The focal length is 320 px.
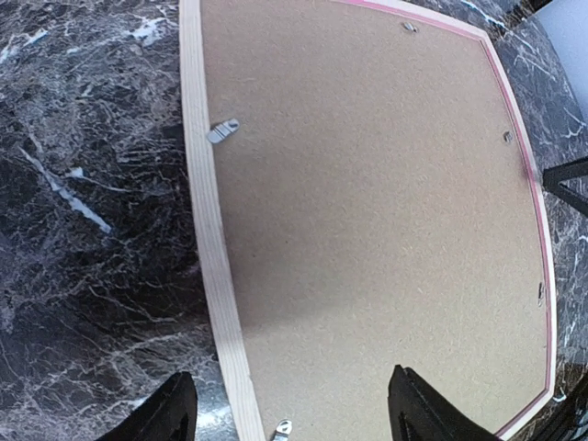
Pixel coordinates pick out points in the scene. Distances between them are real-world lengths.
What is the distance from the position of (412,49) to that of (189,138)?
8.09 inches

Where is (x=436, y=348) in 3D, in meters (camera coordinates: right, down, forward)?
(0.108, 0.091, 0.196)

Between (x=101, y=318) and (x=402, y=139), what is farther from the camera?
(x=402, y=139)

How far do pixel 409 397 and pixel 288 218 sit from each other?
12.1 cm

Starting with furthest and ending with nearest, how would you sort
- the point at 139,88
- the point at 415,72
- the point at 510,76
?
the point at 510,76, the point at 415,72, the point at 139,88

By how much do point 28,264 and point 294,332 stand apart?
0.162m

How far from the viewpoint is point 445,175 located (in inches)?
8.60

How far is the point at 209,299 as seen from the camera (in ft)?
0.534

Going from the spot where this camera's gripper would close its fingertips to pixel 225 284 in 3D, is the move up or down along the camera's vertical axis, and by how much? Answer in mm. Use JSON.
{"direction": "up", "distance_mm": 20}

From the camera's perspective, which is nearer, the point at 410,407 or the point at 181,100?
the point at 410,407

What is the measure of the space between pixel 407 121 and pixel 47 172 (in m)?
0.246

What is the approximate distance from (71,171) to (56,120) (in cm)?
3.8

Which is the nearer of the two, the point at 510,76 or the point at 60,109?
the point at 60,109

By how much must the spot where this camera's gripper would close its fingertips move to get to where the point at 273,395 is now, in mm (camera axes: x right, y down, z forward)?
(-10, 47, 72)

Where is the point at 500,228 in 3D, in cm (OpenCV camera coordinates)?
(18.8, 0.6, 23.3)

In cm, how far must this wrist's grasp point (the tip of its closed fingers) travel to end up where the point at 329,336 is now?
8.8

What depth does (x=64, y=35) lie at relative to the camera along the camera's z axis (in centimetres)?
16.0

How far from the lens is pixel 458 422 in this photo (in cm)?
5.6

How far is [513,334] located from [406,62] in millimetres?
261

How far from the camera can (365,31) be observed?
22.0 cm

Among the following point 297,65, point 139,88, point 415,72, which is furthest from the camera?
point 415,72

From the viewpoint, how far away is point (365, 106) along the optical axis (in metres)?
0.206

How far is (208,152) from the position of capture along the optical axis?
0.561 feet

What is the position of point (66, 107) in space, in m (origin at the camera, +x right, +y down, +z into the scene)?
(-0.139, -0.073, 0.157)

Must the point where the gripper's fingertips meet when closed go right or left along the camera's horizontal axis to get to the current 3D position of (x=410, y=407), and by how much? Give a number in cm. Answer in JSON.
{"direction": "right", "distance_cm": 3.3}

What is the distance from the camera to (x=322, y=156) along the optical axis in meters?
0.190

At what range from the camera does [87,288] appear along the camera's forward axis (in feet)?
0.492
